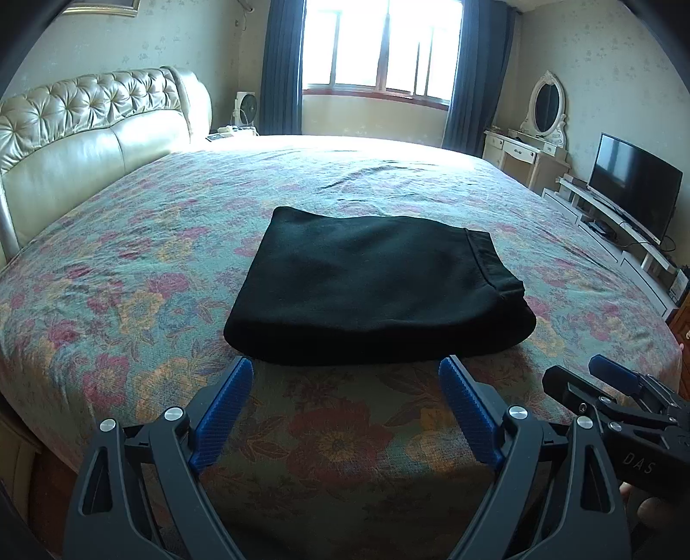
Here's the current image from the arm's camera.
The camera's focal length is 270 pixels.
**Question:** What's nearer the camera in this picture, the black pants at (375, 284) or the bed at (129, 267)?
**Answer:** the black pants

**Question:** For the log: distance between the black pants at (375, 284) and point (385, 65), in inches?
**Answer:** 131.4 in

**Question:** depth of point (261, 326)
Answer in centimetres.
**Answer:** 20.4 cm

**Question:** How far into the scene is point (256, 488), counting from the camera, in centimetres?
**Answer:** 13.8 cm

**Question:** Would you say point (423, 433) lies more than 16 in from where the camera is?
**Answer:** no

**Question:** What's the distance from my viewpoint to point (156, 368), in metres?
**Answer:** 0.196 m

